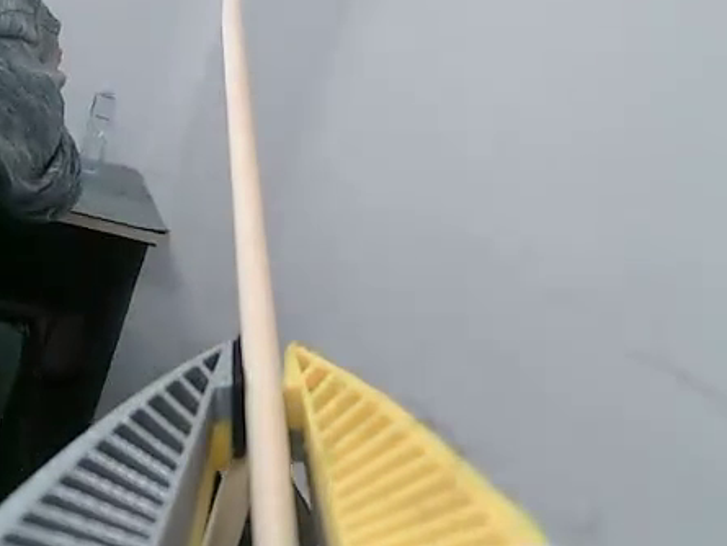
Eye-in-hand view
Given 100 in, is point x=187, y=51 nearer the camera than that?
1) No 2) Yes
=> 2
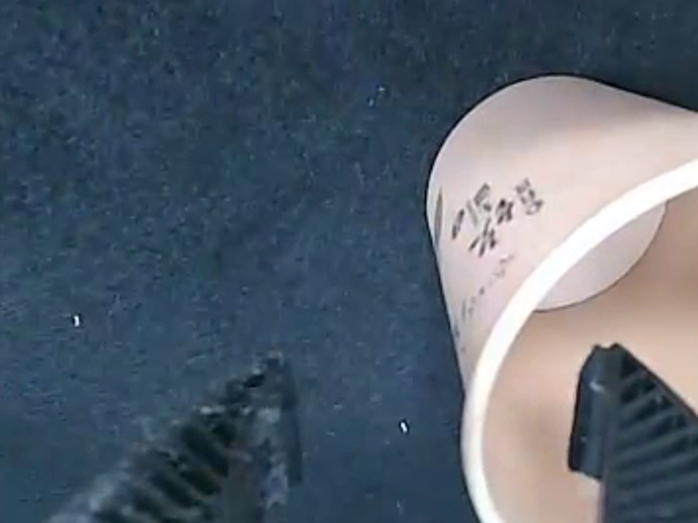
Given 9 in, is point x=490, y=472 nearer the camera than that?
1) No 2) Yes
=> 2
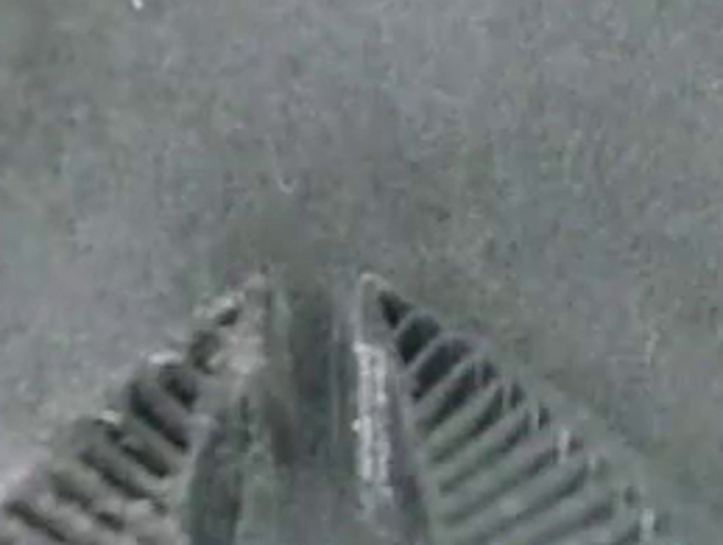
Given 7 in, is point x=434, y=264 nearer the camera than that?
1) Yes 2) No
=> 1
